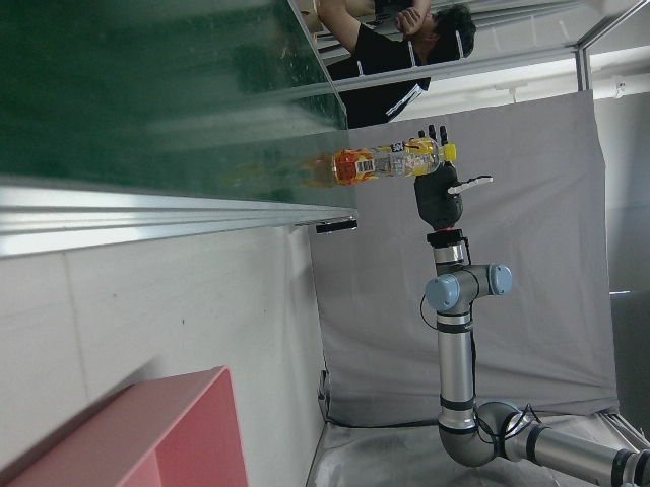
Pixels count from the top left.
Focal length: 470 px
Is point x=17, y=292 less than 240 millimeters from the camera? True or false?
false
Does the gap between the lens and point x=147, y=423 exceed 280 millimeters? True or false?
true
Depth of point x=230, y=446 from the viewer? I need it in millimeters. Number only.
518
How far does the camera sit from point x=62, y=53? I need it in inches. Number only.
5.8
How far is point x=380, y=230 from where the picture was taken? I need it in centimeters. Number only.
154.6
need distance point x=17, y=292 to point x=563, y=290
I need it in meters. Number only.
1.501
